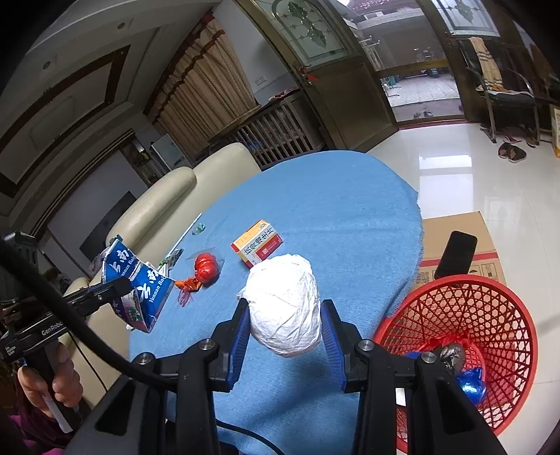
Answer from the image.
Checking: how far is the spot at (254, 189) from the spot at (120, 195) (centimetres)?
Around 439.3 cm

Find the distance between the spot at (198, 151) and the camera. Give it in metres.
Around 3.833 m

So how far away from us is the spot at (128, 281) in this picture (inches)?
Around 7.0 in

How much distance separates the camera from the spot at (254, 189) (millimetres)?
Around 754 mm

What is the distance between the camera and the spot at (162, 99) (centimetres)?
Around 301.6 cm

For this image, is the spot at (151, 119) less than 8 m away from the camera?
Yep

